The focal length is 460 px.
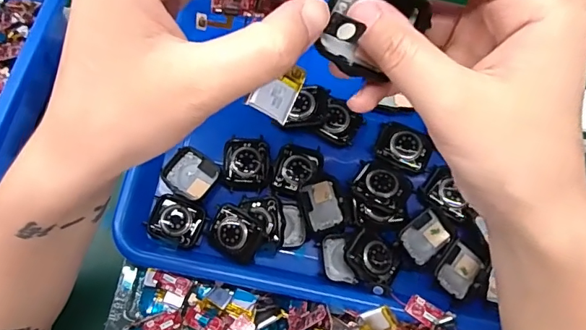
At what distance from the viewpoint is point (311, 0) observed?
0.16 metres

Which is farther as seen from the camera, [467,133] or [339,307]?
[339,307]

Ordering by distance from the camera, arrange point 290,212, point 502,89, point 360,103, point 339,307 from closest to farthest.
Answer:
point 502,89
point 360,103
point 339,307
point 290,212

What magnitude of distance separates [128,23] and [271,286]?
0.23m

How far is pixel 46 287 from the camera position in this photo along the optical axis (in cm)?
23.2

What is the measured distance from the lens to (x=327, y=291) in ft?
1.07

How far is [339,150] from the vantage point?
37.5 cm

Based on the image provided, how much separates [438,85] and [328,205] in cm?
19.0

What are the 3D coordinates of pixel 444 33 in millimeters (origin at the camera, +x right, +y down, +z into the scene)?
(66, -57, 216)

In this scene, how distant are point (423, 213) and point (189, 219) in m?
0.18

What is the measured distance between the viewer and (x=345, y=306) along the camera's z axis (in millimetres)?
322

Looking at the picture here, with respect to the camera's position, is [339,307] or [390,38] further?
[339,307]

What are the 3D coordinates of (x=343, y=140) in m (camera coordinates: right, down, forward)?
(0.039, -0.019, 0.377)

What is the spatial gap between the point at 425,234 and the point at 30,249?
0.27 metres

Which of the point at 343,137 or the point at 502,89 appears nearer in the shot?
the point at 502,89

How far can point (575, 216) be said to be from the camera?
0.646 ft

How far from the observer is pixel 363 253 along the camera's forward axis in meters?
0.33

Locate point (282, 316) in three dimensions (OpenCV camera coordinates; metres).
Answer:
(-0.008, 0.113, 0.335)

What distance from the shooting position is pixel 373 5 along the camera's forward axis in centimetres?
19.1

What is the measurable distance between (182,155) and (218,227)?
6.9 centimetres

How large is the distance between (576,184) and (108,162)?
7.09 inches

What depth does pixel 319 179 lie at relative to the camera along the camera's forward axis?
0.36 metres

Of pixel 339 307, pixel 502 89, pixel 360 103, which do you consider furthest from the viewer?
pixel 339 307
